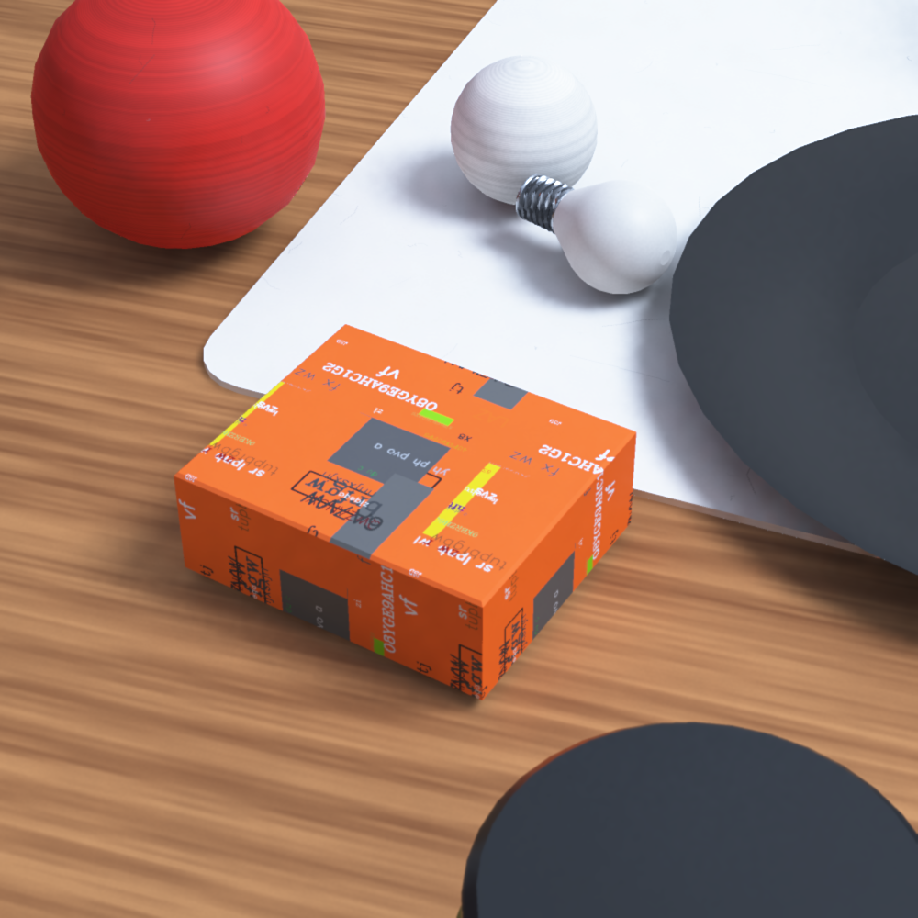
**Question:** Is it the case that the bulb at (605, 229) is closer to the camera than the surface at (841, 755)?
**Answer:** no

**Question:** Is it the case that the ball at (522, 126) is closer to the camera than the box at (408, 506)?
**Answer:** no

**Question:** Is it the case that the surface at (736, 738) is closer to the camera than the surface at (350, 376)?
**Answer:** yes

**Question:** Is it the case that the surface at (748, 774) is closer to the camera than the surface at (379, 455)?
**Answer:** yes

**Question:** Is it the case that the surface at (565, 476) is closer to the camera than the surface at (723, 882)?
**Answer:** no

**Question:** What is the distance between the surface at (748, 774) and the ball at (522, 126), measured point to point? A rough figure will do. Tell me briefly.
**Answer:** About 12 inches, straight-line.

